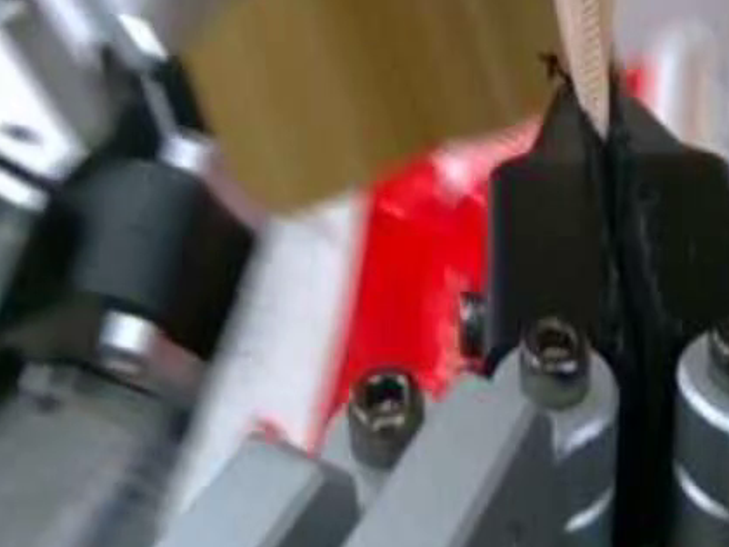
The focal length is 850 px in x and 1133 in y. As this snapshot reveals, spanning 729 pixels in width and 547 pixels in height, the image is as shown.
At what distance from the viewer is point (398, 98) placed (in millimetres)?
534

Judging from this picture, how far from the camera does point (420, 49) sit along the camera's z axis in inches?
21.73

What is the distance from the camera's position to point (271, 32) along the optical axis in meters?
0.471

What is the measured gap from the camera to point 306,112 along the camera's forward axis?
18.97 inches

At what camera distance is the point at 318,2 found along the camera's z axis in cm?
49.4

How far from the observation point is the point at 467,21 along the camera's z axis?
59.1 centimetres

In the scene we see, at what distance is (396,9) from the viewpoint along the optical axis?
539 mm

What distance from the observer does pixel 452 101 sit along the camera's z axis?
0.571 metres
